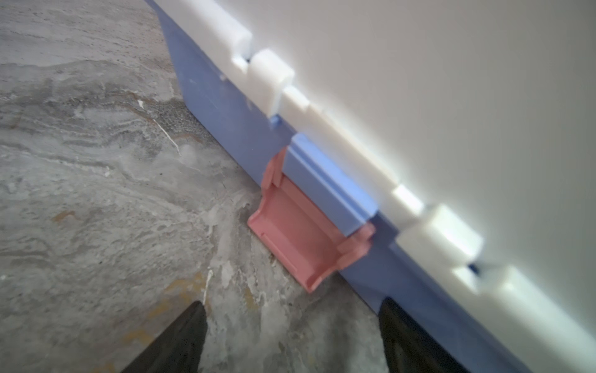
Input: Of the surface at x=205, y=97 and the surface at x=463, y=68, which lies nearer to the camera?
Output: The surface at x=463, y=68 is nearer the lens.
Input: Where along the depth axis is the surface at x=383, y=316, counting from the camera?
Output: 3.6 in, roughly.
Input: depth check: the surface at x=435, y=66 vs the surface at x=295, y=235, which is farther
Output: The surface at x=295, y=235.
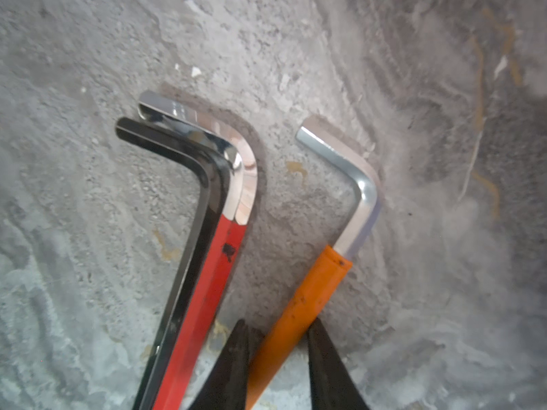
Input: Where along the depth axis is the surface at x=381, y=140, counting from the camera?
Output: 3.4 in, roughly.
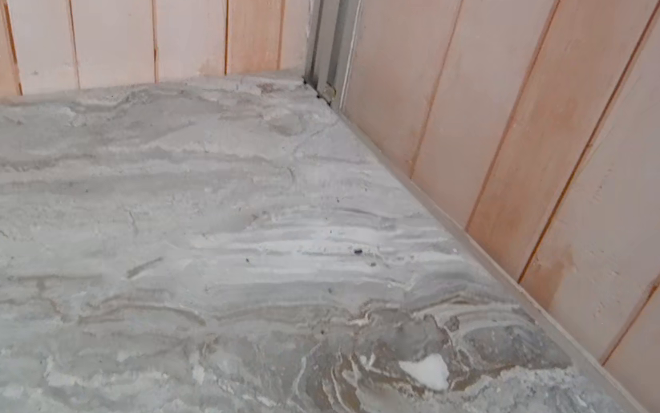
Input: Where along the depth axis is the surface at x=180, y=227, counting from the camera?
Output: 11.8 in, roughly.
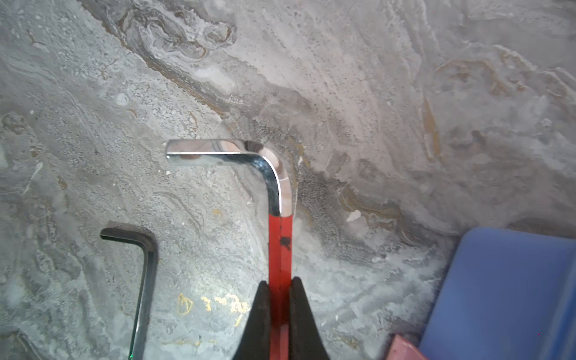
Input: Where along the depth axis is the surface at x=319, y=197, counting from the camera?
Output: 6.6 in, roughly.
